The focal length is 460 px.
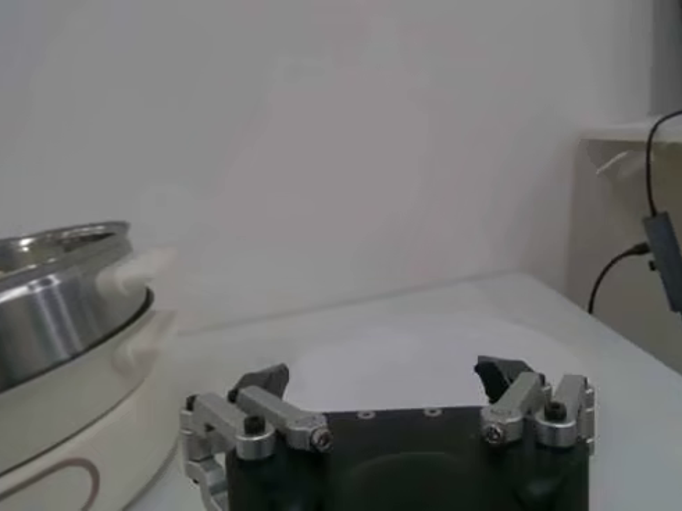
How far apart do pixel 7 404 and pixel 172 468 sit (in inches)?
6.59

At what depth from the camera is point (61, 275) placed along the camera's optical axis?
34.7 centimetres

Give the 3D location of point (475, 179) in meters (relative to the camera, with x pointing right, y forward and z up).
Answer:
(0.211, 0.713, 0.118)

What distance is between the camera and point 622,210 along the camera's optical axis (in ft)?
2.273

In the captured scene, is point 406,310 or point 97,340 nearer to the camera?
point 97,340

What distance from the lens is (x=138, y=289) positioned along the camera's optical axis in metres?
0.388

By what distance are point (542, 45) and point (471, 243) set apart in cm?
31.0

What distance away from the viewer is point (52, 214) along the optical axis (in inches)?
26.71

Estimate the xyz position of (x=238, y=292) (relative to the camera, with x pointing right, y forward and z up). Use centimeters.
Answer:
(-16.5, 74.9, -5.9)

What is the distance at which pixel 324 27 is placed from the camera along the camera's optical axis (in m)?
0.637

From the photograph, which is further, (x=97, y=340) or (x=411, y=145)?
(x=411, y=145)

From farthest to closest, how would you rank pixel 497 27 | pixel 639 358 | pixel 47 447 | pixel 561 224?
pixel 561 224
pixel 497 27
pixel 639 358
pixel 47 447

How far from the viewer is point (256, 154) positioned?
68.5 centimetres

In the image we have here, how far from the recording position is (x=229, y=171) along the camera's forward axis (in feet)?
2.259

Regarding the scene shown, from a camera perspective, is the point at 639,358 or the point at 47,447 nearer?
the point at 47,447

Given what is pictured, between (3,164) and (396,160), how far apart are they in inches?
21.73

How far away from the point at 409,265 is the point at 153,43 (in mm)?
489

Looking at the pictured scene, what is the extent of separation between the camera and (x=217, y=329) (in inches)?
29.83

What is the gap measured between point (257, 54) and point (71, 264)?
0.415 meters

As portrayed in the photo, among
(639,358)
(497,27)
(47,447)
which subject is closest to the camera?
(47,447)

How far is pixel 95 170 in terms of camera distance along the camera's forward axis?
0.669 m

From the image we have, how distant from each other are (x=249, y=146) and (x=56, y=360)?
419 mm

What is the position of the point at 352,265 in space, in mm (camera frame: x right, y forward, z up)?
(19, 747, -17)
